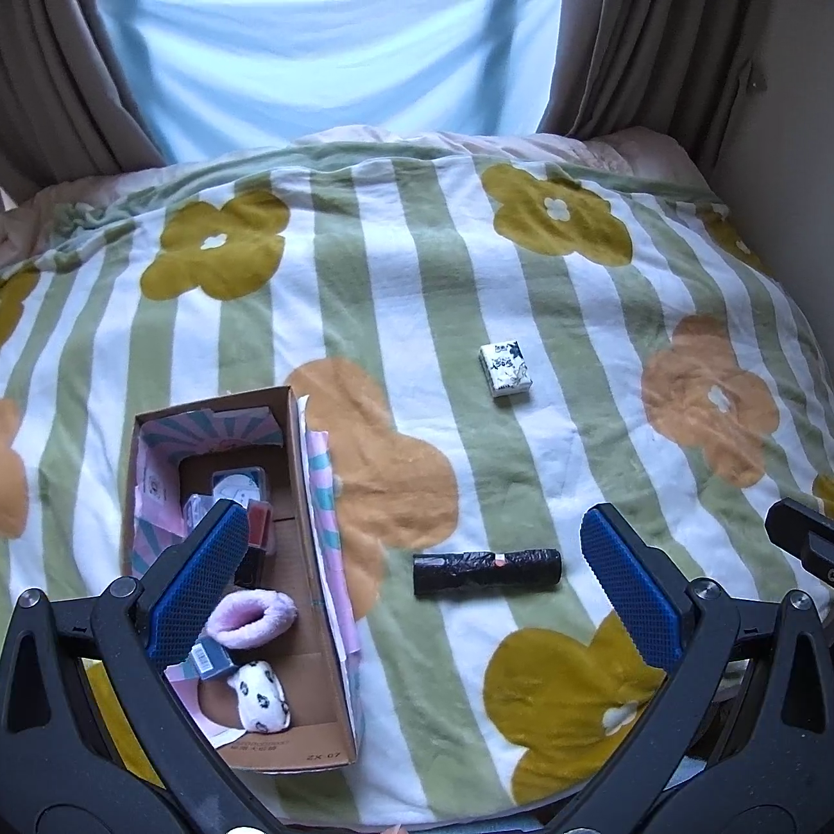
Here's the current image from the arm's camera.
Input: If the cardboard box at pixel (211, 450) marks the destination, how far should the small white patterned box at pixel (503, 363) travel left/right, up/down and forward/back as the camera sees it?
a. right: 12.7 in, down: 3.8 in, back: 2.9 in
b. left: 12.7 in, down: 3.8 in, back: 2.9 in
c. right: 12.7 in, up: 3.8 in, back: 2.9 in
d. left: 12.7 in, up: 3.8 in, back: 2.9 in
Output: b. left: 12.7 in, down: 3.8 in, back: 2.9 in
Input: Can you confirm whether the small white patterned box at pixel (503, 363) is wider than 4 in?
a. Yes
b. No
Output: b. No
